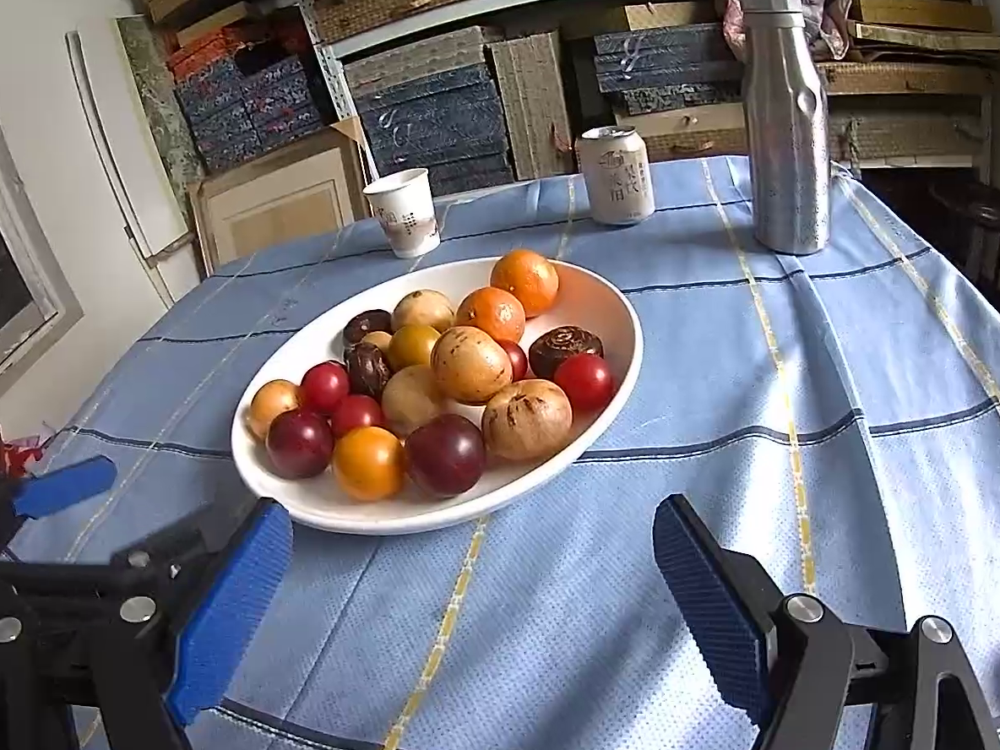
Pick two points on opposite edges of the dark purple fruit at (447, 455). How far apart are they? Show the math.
Real size: about 3.8 cm
Edge pixels: (408, 471), (483, 441)
Apparent size = sqrt((483 - 408)^2 + (471 - 441)^2) = 81 px
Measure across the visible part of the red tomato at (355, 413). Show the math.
Real size: about 3.0 cm
Edge pixels: (330, 420), (380, 407)
Apparent size = sqrt((380 - 330)^2 + (420 - 407)^2) = 52 px
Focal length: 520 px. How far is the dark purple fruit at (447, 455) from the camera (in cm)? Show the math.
Distance from the camera = focal length * real size / apparent size = 520 * 3.8 / 81 = 24.4 cm
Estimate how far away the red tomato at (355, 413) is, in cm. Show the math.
Distance from the camera = focal length * real size / apparent size = 520 * 3.0 / 52 = 30.0 cm
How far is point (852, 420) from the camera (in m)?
0.210
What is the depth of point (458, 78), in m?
1.238
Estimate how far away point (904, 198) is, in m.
1.039
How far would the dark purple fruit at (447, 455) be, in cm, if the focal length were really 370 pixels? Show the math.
Distance from the camera = focal length * real size / apparent size = 370 * 3.8 / 81 = 17.4 cm
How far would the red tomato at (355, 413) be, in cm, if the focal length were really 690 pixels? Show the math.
Distance from the camera = focal length * real size / apparent size = 690 * 3.0 / 52 = 39.8 cm
